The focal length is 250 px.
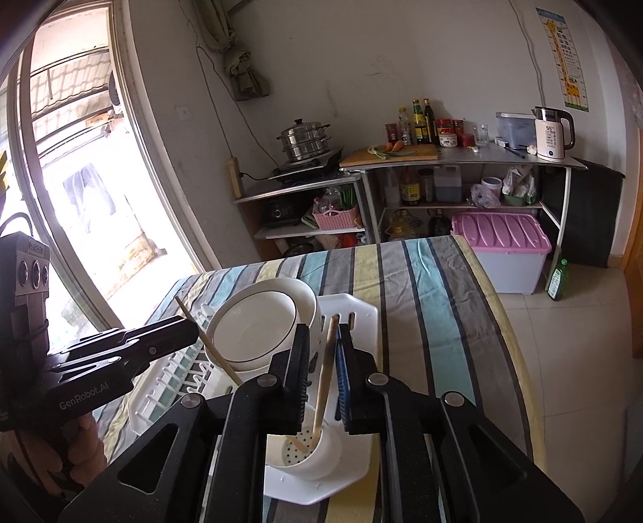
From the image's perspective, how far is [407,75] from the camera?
975 millimetres

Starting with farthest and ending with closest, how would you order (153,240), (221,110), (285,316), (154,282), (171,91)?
(153,240) > (154,282) > (221,110) > (171,91) > (285,316)

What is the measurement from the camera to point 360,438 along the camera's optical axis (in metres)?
0.194

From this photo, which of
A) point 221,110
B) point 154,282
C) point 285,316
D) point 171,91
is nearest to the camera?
point 285,316

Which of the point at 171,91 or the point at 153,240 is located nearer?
the point at 171,91

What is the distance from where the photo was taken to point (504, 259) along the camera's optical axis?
3.016 feet

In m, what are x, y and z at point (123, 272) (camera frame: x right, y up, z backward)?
(-2.818, -0.042, -2.728)

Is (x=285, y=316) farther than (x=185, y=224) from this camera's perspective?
No

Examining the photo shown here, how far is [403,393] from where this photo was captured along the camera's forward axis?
0.070 meters

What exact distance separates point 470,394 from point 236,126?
5.199 feet

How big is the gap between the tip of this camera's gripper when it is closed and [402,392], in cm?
6.5

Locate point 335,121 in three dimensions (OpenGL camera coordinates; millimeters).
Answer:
(94, 890, -1291)

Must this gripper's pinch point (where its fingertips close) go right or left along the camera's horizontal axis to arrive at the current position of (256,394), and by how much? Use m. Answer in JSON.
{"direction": "left", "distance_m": 0.021}

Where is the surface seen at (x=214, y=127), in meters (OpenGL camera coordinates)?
(-0.580, 0.786, -1.111)

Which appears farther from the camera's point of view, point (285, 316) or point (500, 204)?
point (500, 204)

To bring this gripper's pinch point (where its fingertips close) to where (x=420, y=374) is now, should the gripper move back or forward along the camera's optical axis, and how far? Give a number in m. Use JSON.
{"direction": "forward", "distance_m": 0.121}

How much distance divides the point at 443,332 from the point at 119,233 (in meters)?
3.502

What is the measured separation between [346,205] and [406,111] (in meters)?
0.670

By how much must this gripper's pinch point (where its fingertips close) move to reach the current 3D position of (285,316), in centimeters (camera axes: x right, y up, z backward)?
(-4.4, -2.2, -17.8)

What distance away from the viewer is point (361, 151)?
1.173 meters

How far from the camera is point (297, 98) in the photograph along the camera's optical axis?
1261 mm

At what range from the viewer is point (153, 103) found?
2.510 ft

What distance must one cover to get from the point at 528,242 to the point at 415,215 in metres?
0.711

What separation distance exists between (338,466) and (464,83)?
5.125 ft

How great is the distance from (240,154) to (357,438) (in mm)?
1487

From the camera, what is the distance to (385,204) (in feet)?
4.432

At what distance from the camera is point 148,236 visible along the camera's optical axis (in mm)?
2979
